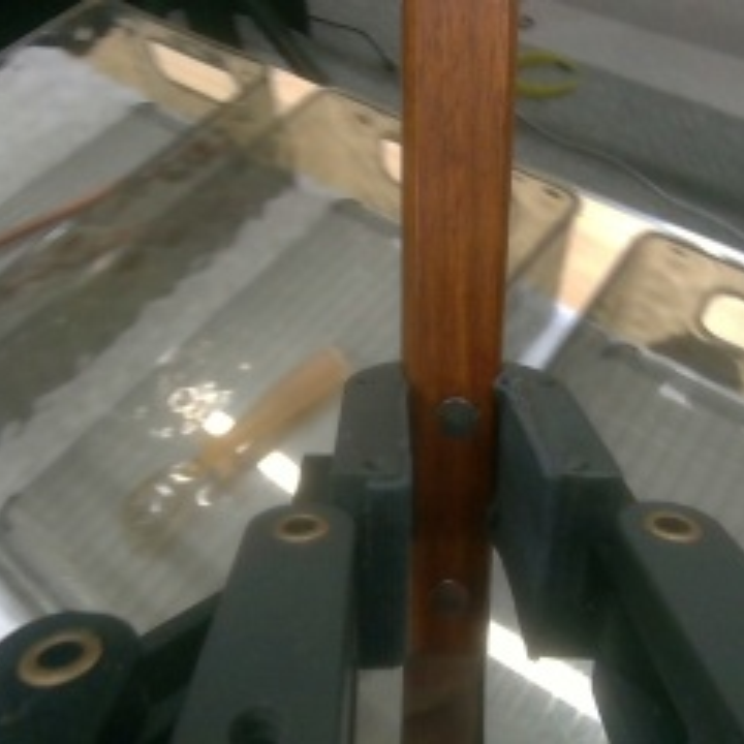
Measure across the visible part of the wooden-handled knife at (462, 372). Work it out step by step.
Real size ≈ 1.2 cm
Edges: (404, 372), (497, 372)
Size in the image = 497 - 404 = 93 px
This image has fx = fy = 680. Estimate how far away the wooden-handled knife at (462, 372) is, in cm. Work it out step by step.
Distance from the camera = focal length * real size / size in the image = 680 * 1.2 / 93 = 8.8 cm
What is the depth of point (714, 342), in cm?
30.3
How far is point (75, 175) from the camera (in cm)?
44.0
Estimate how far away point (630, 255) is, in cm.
27.9
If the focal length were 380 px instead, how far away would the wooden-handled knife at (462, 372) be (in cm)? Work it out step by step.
Distance from the camera = focal length * real size / size in the image = 380 * 1.2 / 93 = 4.9 cm
